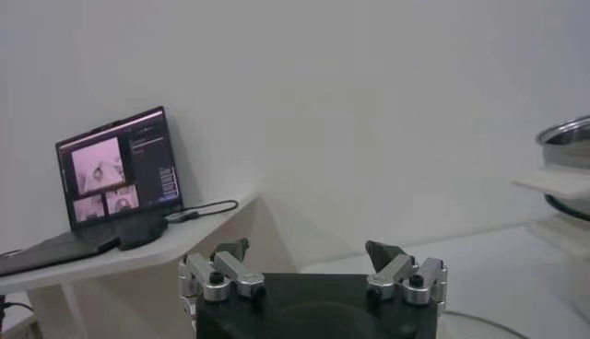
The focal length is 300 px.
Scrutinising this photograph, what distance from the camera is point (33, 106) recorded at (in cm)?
84.9

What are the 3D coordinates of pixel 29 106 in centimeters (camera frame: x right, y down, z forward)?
(-76.0, -18.3, 85.2)

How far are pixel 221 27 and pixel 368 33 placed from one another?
0.333 meters

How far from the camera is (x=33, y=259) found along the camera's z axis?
0.547 meters

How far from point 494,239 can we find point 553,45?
14.86 inches

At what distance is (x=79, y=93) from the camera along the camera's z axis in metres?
0.809

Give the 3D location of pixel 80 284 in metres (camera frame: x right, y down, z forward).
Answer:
(-0.645, 0.338, 0.897)

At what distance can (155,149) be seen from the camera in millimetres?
739

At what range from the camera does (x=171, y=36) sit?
28.67 inches

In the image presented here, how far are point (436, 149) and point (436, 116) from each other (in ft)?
0.224

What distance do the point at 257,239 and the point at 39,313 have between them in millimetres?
612

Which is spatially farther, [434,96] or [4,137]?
[4,137]

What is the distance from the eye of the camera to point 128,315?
874mm

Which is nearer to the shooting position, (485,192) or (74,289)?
(485,192)

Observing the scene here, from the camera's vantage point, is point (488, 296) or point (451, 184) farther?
point (451, 184)

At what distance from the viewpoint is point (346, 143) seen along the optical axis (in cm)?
67.1

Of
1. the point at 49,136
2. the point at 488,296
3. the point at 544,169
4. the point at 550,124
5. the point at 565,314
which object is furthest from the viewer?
the point at 49,136

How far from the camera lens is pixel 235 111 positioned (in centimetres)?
71.9

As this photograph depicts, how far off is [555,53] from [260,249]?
2.398ft

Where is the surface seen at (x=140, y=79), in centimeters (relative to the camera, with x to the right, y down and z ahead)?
(-39.6, -23.1, 76.5)

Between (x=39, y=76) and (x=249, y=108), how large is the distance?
623 millimetres

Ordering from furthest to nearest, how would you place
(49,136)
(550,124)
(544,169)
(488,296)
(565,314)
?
(49,136), (550,124), (488,296), (565,314), (544,169)

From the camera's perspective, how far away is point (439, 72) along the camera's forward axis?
60.8 centimetres
